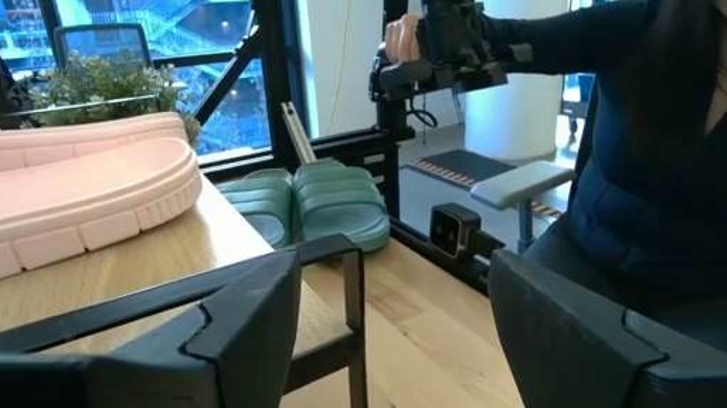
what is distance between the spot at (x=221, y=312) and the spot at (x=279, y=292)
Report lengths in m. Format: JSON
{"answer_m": 0.013}
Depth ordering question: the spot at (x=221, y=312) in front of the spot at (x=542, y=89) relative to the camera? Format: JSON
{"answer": true}
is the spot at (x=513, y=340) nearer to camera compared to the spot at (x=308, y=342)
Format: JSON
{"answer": true}
